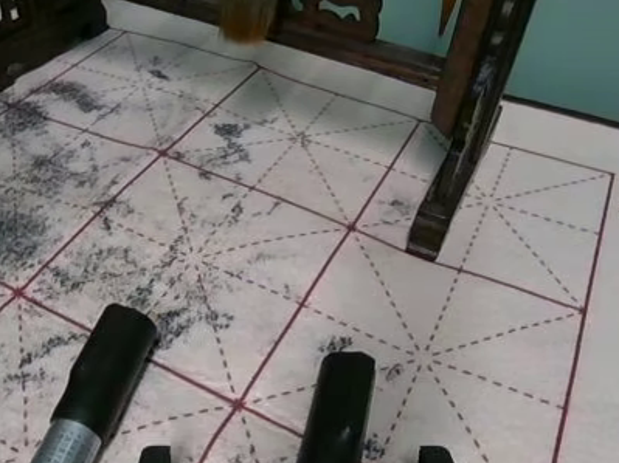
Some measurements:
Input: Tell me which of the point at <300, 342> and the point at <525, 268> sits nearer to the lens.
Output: The point at <300, 342>
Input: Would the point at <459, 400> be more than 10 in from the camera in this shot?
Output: No
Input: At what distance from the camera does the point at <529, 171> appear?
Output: 12.0 in
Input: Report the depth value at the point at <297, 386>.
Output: 8.1 in
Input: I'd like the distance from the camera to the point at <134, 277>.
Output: 9.3 in
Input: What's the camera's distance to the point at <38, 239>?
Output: 9.7 in
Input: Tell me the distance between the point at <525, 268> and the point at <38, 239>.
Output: 7.9 in
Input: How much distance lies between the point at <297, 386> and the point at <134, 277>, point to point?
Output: 3.1 in
